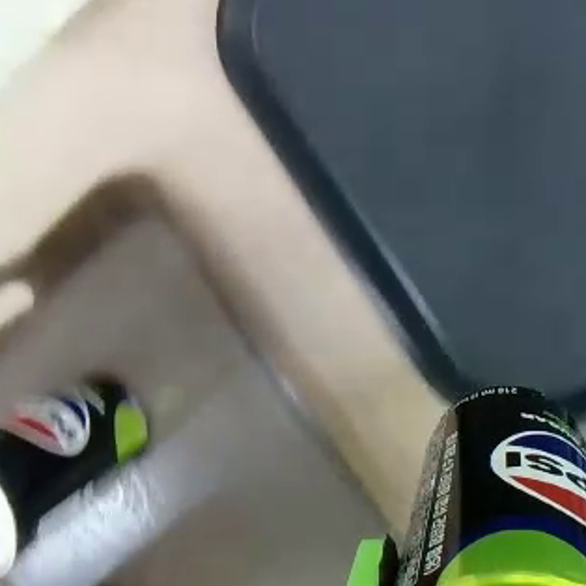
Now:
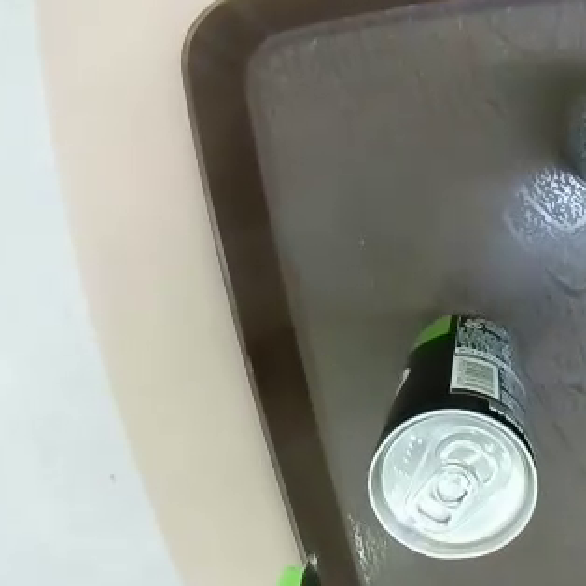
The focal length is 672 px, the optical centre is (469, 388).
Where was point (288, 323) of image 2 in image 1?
out of view
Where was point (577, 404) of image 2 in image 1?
out of view
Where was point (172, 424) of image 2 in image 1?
out of view
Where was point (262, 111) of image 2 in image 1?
out of view
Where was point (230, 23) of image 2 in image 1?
out of view
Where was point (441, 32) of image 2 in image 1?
out of view
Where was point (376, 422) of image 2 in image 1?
out of view
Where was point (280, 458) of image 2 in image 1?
out of view
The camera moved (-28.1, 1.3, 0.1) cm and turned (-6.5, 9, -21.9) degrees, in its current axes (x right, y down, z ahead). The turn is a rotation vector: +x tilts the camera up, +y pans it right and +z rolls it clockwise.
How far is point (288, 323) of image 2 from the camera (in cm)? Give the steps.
Match in image 1: out of view, so can't triangulate
Estimated depth ≈ 30.6 cm
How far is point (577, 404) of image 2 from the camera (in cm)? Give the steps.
Match in image 1: out of view, so can't triangulate
Estimated depth ≈ 32.2 cm
